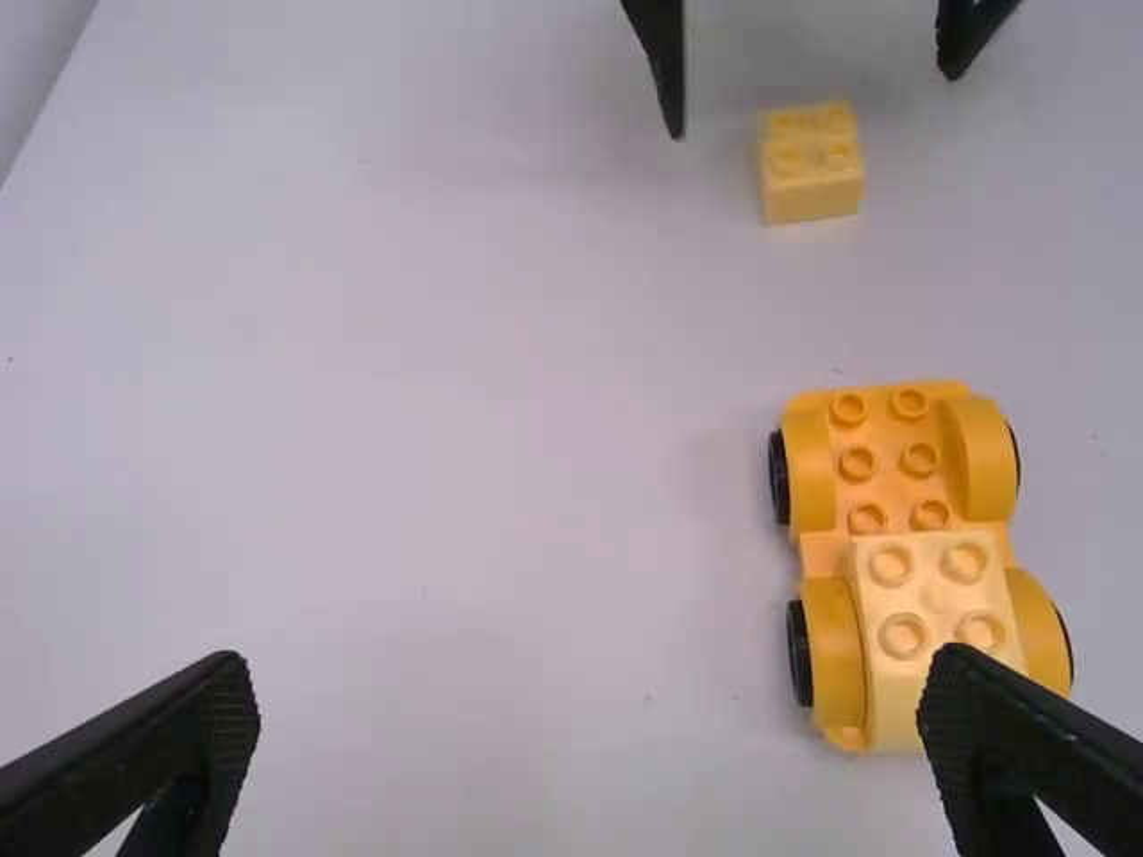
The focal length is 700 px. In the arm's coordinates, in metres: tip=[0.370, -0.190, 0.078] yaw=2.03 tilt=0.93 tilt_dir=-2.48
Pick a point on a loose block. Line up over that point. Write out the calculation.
Loose block: pixel (813, 165)
Spot straight below the gripper: (697, 729)
Offset right in the picture ≈ 0.055 m
Offset up in the picture ≈ 0.175 m
Picture right, in the arm's axes = (cos(yaw), sin(yaw)) = (cos(2.03), sin(2.03)) = (-0.443, 0.896)
Picture up, in the arm's axes = (-sin(yaw), cos(yaw)) = (-0.896, -0.443)
Move = offset right × picture right + offset up × picture up = 0.055 × (-0.443, 0.896) + 0.175 × (-0.896, -0.443) = (-0.181, -0.028) m
Target = tip + move = (0.370, -0.190) + (-0.181, -0.028) = (0.189, -0.218) m
Length of the move = √((-0.181)² + (-0.028)²) = 0.183 m
Lined up already (within 0.02 m)? 0.183 ≥ 0.02, so no
